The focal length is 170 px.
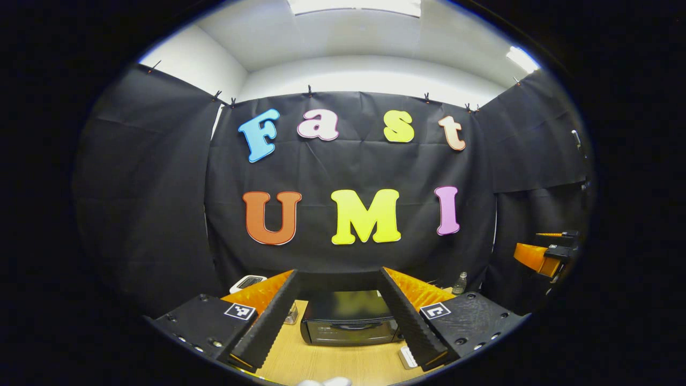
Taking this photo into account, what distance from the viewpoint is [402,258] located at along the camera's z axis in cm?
77.6

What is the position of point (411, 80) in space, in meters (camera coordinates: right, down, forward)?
(0.603, -1.121, 1.040)

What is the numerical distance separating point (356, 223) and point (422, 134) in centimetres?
70.4

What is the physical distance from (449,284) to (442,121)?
115.2 centimetres

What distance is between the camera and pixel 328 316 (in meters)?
0.379

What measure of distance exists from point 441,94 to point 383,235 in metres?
1.408

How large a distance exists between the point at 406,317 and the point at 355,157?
86.4 centimetres

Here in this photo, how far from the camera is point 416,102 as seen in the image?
90.4 centimetres

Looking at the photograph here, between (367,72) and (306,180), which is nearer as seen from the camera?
(306,180)

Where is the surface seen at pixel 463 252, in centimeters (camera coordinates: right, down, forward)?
(73.5, 38.3, 78.2)

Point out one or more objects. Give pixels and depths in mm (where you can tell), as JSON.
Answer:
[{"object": "small clear bottle", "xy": [460, 282]}, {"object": "wooden table", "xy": [332, 364]}, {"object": "black electric oven", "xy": [348, 321], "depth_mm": 347}]

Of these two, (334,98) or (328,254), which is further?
(334,98)

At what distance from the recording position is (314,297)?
49.8 cm

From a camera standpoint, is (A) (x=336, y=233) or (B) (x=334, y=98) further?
(B) (x=334, y=98)

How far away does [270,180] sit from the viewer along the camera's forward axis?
83.8cm

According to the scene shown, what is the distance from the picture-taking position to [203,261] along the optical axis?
0.628m

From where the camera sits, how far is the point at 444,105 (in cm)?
88.4

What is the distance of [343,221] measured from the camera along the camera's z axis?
805 millimetres
